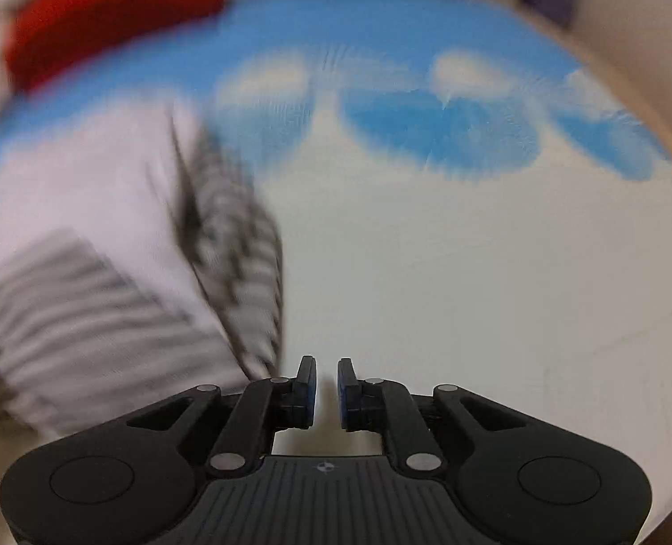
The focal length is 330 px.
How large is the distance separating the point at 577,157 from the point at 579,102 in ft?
0.694

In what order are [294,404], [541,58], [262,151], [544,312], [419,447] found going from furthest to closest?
1. [541,58]
2. [262,151]
3. [544,312]
4. [294,404]
5. [419,447]

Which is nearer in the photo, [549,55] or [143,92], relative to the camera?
[143,92]

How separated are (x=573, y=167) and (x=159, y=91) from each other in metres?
0.605

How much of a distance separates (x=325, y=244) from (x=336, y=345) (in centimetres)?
8.3

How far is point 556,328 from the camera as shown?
0.224m

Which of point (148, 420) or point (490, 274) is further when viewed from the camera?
point (490, 274)

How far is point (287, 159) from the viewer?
0.314 meters

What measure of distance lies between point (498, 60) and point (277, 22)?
0.454 meters

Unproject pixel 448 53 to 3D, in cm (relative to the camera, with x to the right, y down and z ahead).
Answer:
(19.9, -39.1, 47.1)

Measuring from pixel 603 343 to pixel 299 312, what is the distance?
0.261 metres

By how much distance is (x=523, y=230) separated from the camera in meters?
0.272

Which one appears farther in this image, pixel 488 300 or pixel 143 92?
pixel 143 92

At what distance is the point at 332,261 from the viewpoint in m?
0.254

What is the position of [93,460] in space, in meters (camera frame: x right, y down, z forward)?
(-0.048, 0.037, 0.045)

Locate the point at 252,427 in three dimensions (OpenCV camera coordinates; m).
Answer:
(-0.019, 0.035, 0.067)

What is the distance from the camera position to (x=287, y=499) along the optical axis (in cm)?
4.5

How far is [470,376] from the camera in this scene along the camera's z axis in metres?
0.208

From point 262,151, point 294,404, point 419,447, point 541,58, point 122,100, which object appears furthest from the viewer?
point 541,58

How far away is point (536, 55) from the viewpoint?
51.6 cm

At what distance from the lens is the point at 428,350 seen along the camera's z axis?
0.219m

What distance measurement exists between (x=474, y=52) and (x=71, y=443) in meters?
0.706

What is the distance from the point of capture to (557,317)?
22.8 centimetres
